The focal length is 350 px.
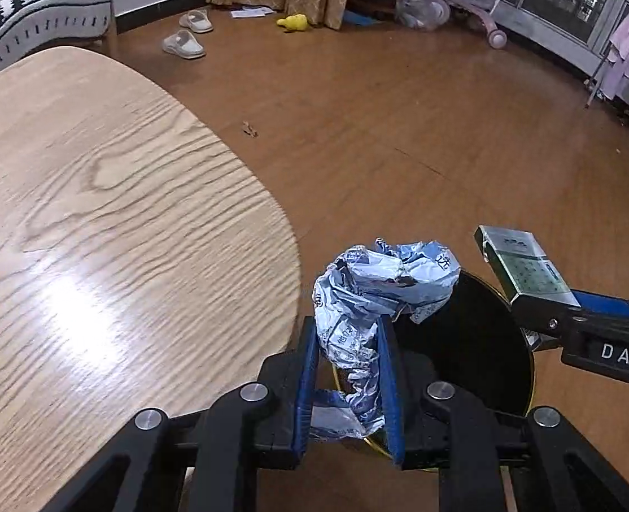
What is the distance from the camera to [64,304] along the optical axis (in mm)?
129

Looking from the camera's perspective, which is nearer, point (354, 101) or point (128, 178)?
point (128, 178)

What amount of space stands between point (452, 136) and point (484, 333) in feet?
2.75

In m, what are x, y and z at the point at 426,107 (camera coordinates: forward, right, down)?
(1.134, 0.400, -0.541)

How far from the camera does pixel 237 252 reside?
15.7 centimetres

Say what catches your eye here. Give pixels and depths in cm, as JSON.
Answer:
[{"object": "pack", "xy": [523, 264], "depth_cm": 20.5}, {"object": "light wooden table", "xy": [60, 235], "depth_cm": 14.8}, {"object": "crumpled blue-and-white wrapper", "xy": [381, 292], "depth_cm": 11.8}, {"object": "black trash bin", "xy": [489, 354], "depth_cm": 40.7}, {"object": "floor", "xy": [250, 130], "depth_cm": 91.6}]

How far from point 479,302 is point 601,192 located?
1184 mm

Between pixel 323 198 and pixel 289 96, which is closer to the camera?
pixel 323 198

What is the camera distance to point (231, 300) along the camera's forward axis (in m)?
0.14

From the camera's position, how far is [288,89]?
107.5 cm

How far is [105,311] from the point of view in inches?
5.17

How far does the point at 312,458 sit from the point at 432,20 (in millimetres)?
2330

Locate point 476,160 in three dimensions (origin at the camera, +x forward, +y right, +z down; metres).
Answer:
(0.978, 0.506, -0.298)

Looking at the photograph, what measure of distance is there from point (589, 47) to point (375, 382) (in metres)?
3.29

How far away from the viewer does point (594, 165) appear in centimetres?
116.4

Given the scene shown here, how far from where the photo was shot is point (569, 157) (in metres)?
1.14

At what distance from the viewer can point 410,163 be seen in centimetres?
91.5
